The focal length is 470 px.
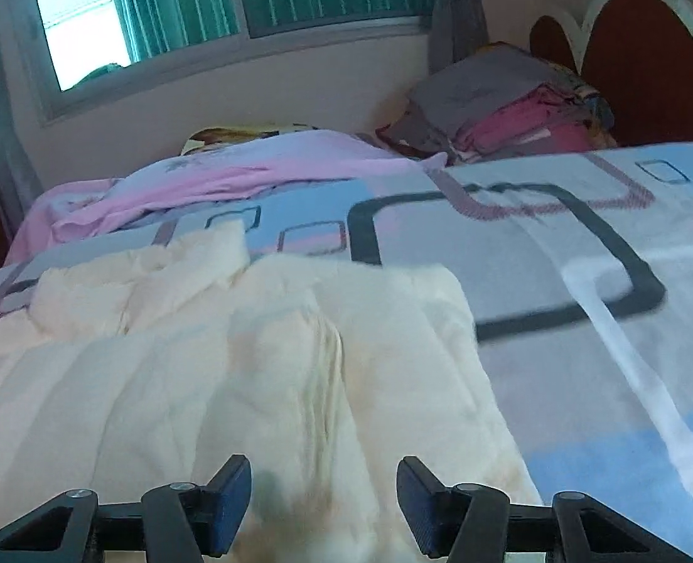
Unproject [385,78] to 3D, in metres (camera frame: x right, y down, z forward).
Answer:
(0.153, -0.791, 1.696)

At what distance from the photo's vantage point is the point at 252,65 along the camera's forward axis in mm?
1587

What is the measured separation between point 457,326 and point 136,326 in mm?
228

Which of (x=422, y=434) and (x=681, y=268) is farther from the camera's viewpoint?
(x=681, y=268)

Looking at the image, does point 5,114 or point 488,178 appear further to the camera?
point 5,114

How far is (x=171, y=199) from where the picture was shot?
64.5 cm

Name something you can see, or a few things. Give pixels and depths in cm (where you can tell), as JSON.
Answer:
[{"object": "garment", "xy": [200, 372]}, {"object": "pink sheet", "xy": [231, 177], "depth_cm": 66.3}, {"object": "red headboard", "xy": [639, 64], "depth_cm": 107.1}]

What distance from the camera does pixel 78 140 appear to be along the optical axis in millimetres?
1545

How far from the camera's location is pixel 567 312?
0.303 metres

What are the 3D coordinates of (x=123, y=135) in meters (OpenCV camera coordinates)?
(-0.828, -0.582, 1.585)

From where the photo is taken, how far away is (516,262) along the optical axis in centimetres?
36.1

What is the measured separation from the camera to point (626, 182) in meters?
0.485

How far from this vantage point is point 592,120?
1.184 metres

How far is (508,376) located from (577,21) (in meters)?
1.613

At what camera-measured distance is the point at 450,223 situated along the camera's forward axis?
427 millimetres

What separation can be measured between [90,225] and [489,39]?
63.99 inches

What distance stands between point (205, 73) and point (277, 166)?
1141 millimetres

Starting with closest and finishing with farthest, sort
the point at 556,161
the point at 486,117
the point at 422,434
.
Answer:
1. the point at 422,434
2. the point at 556,161
3. the point at 486,117
